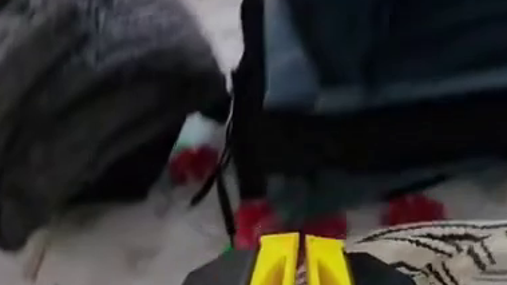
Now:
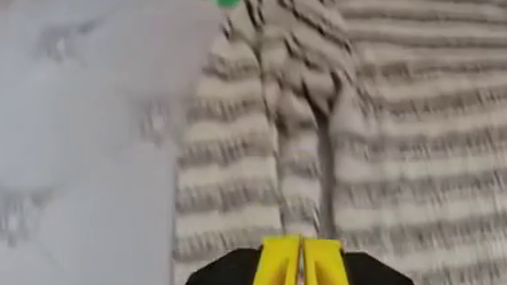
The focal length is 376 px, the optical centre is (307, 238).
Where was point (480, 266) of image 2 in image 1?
out of view
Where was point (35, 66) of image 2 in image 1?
out of view
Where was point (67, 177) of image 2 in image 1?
out of view
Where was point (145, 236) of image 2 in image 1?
out of view
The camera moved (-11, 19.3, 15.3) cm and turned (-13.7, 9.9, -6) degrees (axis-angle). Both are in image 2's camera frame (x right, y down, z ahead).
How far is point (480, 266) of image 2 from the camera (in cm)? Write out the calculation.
Match in image 1: out of view, so can't triangulate
Depth by eye ≈ 22.9 cm
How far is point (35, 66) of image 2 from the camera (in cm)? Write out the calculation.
Match in image 1: out of view, so can't triangulate
Depth by eye ≈ 23.8 cm
